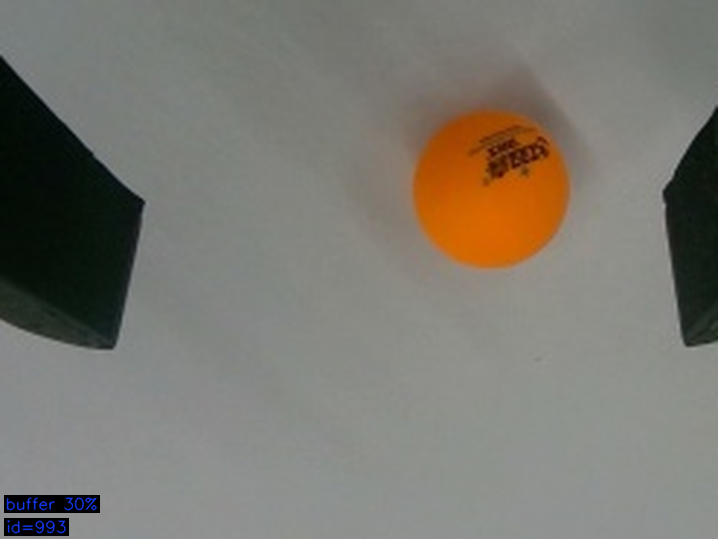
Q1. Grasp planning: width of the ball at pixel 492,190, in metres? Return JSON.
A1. {"estimate_m": 0.038}

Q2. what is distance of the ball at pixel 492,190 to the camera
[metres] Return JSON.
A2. {"estimate_m": 0.145}

